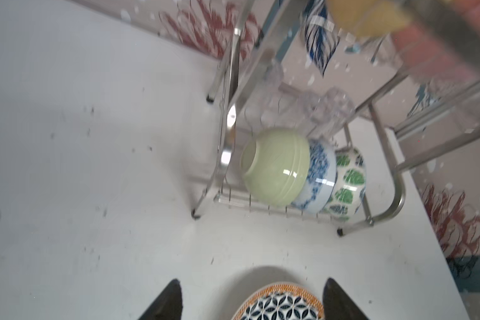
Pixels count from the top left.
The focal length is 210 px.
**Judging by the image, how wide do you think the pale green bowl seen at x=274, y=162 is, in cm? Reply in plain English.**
About 9.2 centimeters.

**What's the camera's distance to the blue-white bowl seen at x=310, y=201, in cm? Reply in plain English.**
I'd estimate 30.7 centimeters.

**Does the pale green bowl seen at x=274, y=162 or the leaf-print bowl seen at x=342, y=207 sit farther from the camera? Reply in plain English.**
The more distant is the leaf-print bowl.

